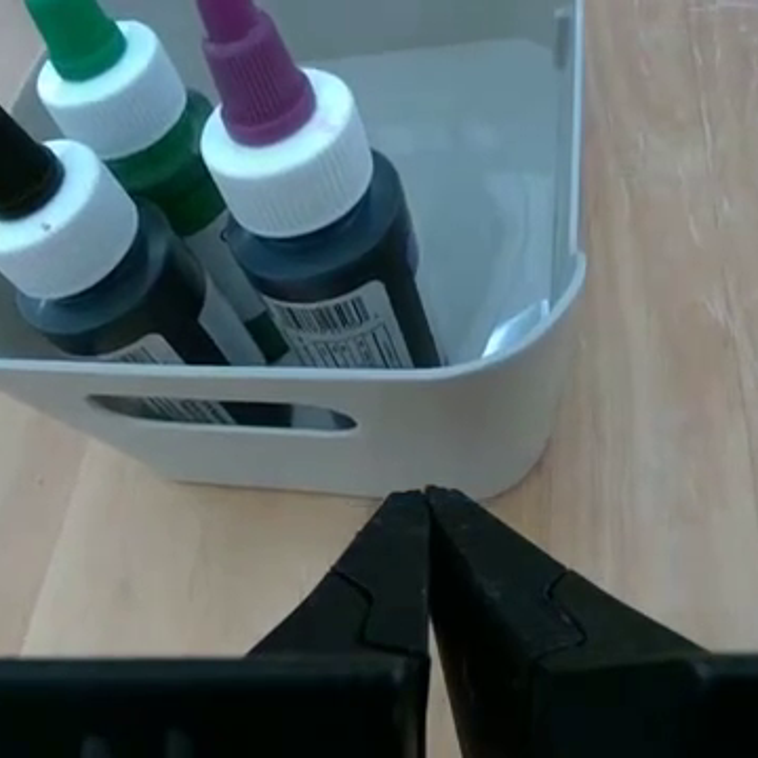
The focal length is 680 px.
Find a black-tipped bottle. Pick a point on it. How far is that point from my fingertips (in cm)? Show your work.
Where the fingertips would meet: at (418, 506), depth ≈ 11.0 cm
Black-tipped bottle: at (123, 302), depth ≈ 12.9 cm
Forward = object depth - fingertip depth = 12.9 - 11.0 = 1.9 cm
Right of the fingertips ≈ -5.4 cm
Down from the fingertips ≈ -3.5 cm
Total distance = √(forward² + right² + down²) = √(1.9² + (-5.4)² + (-3.5)²) = 6.7 cm
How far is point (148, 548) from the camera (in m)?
0.193
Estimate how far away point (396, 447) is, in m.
0.136
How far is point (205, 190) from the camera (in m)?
0.145
